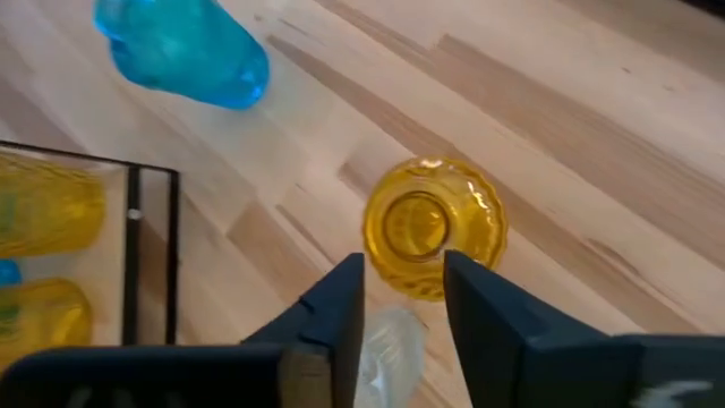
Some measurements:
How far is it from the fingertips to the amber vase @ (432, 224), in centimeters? 2.7
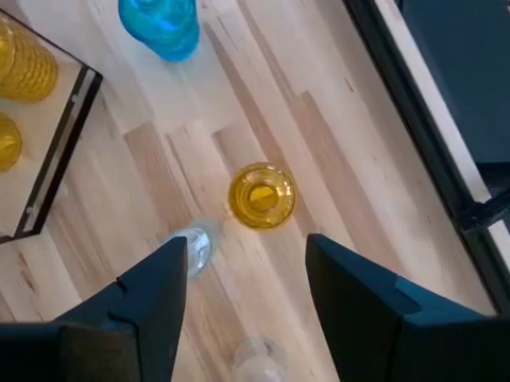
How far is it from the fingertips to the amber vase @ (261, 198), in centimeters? 17.6
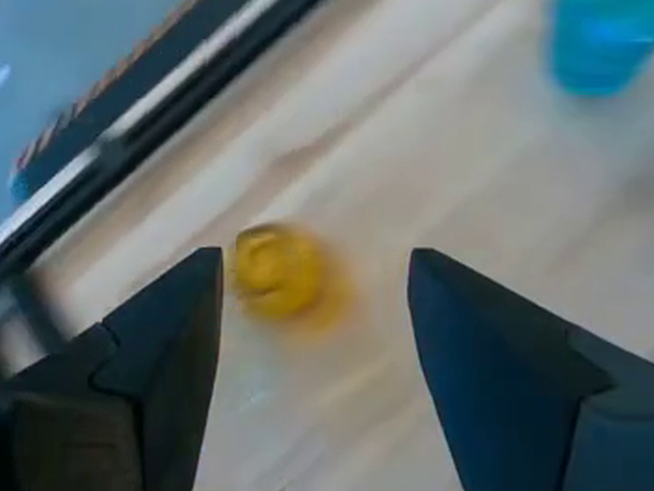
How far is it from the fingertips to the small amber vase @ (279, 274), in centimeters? 21.8
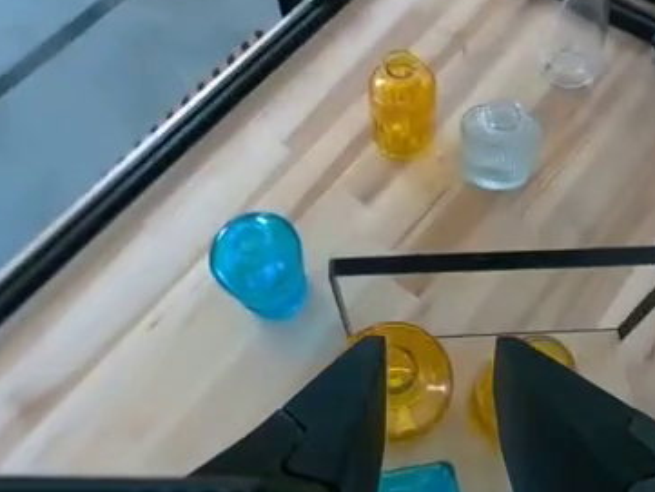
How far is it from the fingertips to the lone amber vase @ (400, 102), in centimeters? 42.2
